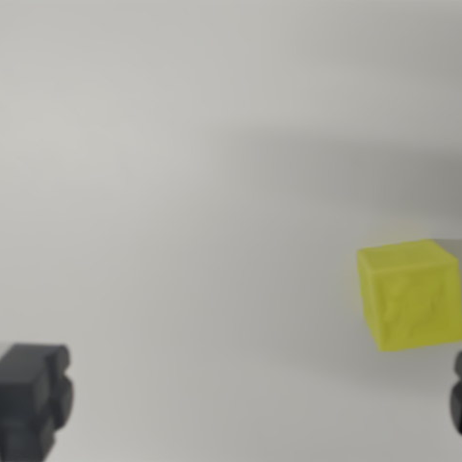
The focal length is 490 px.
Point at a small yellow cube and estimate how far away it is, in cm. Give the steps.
Location: (411, 293)
Opposite edges: (404, 242), (419, 345)
Size in pixels = sqrt((419 - 404)**2 + (345 - 242)**2) = 104 px
Physical size ~ 7.0 cm
Depth = focal length * physical size / size in pixels = 490 * 7.0 / 104 = 33.0 cm
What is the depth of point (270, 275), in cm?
35.6
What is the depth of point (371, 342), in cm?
36.6
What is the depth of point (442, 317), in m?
0.312
